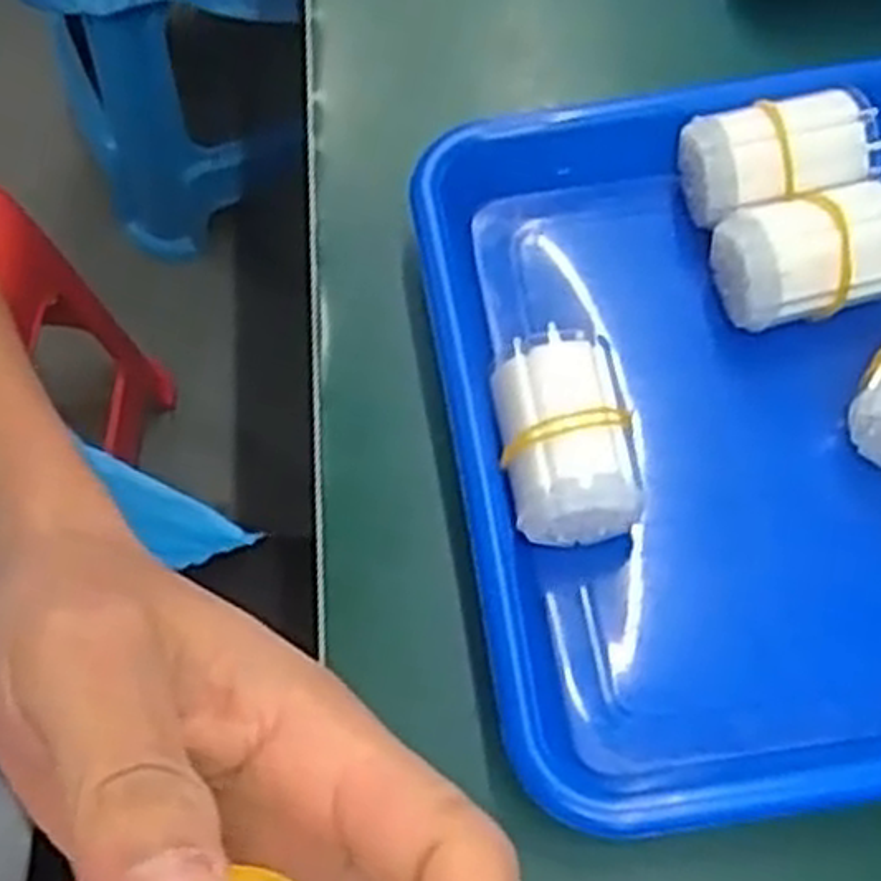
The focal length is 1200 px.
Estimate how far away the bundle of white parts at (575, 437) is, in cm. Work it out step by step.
Edge pixels: (552, 327), (585, 545)
Actual size: about 7.0 cm
Size in the image = sqrt((585 - 552)^2 + (545 - 327)^2) = 220 px
Distance = focal length * actual size / size in the image = 1200 * 7.0 / 220 = 38.2 cm
